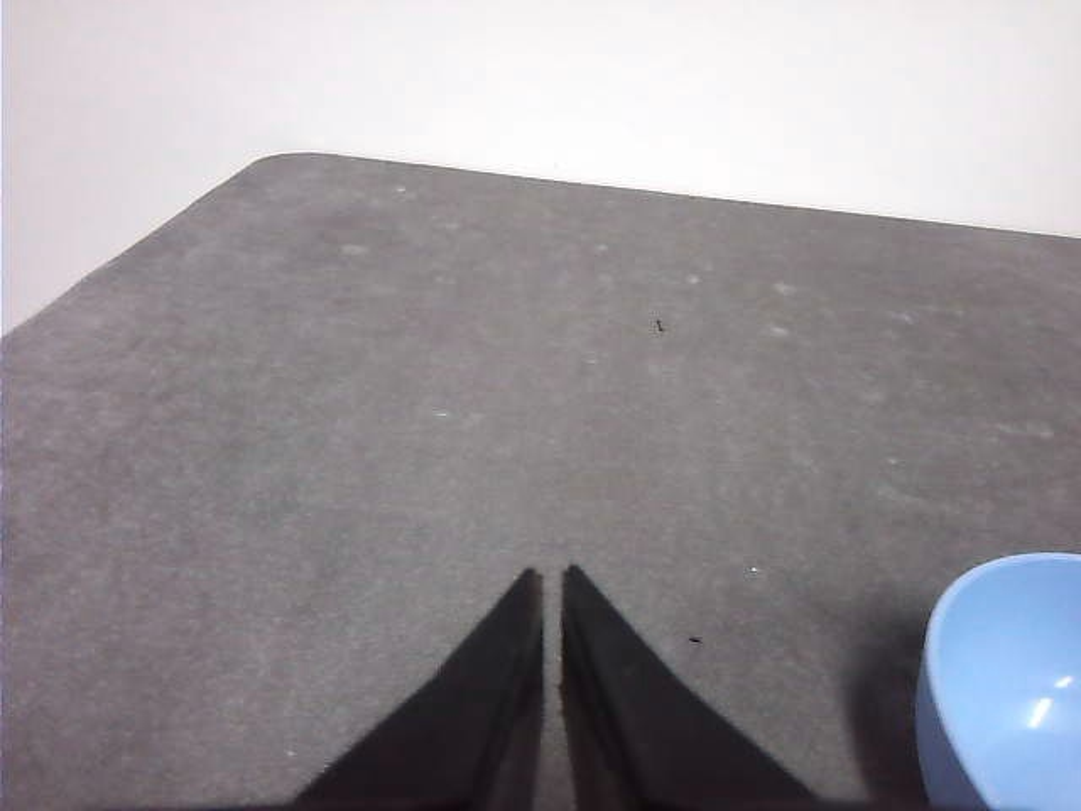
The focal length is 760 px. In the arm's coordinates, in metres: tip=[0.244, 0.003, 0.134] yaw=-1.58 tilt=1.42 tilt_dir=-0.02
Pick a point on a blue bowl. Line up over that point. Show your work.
Blue bowl: pixel (1000, 674)
Spot straight below the gripper: below the picture
Gap right in the picture ≈ 0.148 m
Gap up in the picture ≈ 0.078 m
Picture right, in the arm's axes = (cos(yaw), sin(yaw)) = (cos(-1.58), sin(-1.58)) = (-0.009, -1.000)
Picture up, in the arm's axes = (-sin(yaw), cos(yaw)) = (1.000, -0.009)
Move = gap right * picture right + gap up * picture up = 0.148 * (-0.009, -1.000) + 0.078 * (1.000, -0.009) = (0.077, -0.149) m
Target = tip + move = (0.244, 0.003) + (0.077, -0.149) = (0.321, -0.146) m
Length of the move = sqrt(0.077^2 + (-0.149)^2) = 0.168 m
Lined up before moving (within 0.02 m)? 0.168 >= 0.02, so no
